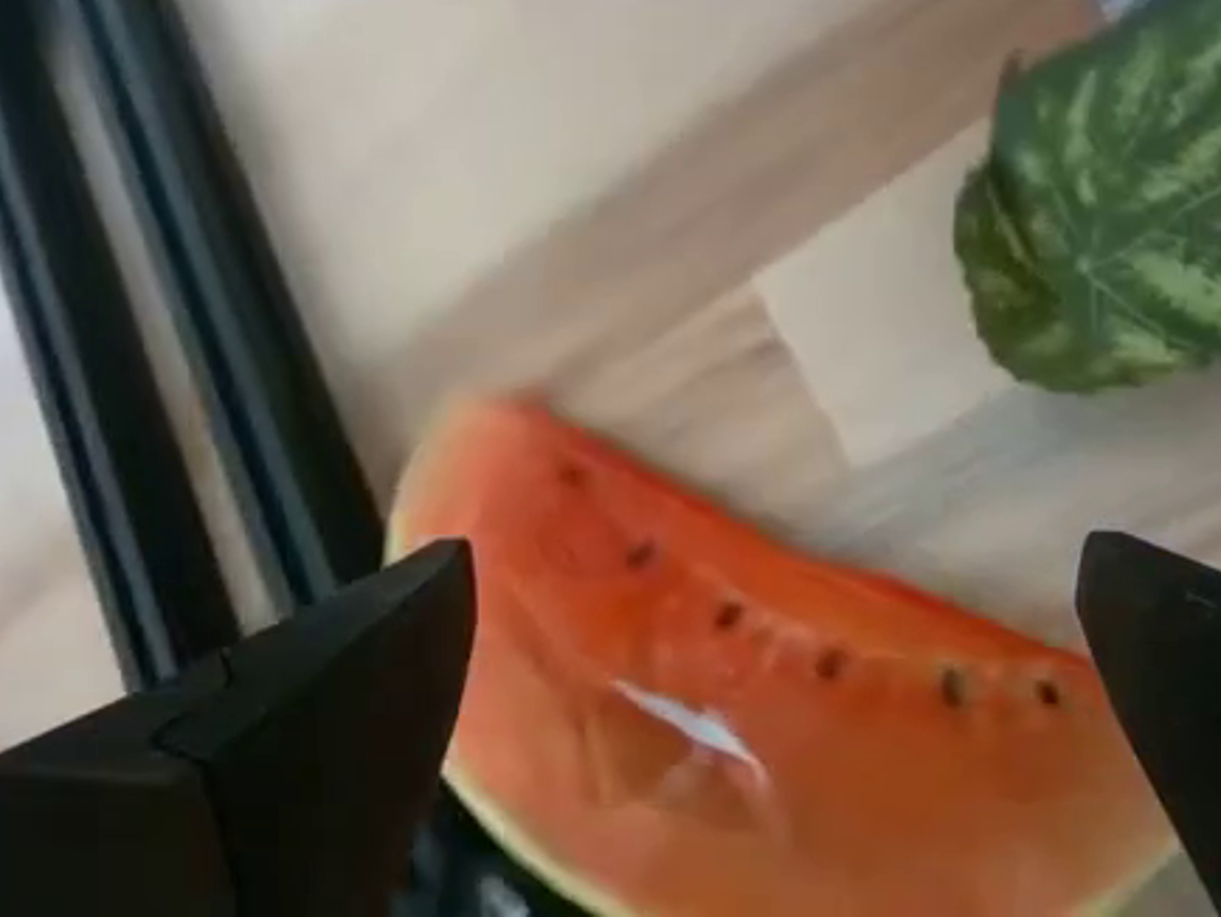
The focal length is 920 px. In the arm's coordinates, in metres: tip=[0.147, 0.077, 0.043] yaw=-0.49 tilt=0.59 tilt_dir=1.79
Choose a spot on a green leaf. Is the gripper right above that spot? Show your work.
Green leaf: at (1177, 172)
Going straight down, the gripper lands at: (882, 551)
Offset right in the image ≈ 0.046 m
Offset up in the image ≈ 0.046 m
Image right, in the arm's axes = (cos(yaw), sin(yaw)) = (cos(-0.49), sin(-0.49)) = (0.882, -0.471)
Image up, in the arm's axes = (-sin(yaw), cos(yaw)) = (0.471, 0.882)
Move = offset right × image right + offset up × image up = 0.046 × (0.882, -0.471) + 0.046 × (0.471, 0.882) = (0.062, 0.019) m
Goal = tip + move = (0.147, 0.077) + (0.062, 0.019) = (0.209, 0.096) m
Length of the move = √(0.062² + 0.019²) = 0.065 m
Lined up (within 0.02 m)? 0.065 ≥ 0.02, so no
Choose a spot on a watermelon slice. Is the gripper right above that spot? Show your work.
Watermelon slice: at (741, 724)
Going straight down, the gripper lands at: (882, 551)
Offset right in the image ≈ -0.019 m
Offset up in the image ≈ -0.027 m
Image right, in the arm's axes = (cos(yaw), sin(yaw)) = (cos(-0.49), sin(-0.49)) = (0.882, -0.471)
Image up, in the arm's axes = (-sin(yaw), cos(yaw)) = (0.471, 0.882)
Move = offset right × image right + offset up × image up = -0.019 × (0.882, -0.471) + (-0.027) × (0.471, 0.882) = (-0.029, -0.015) m
Goal = tip + move = (0.147, 0.077) + (-0.029, -0.015) = (0.118, 0.062) m
Length of the move = √((-0.029)² + (-0.015)²) = 0.033 m
Lined up (within 0.02 m)? 0.033 ≥ 0.02, so no
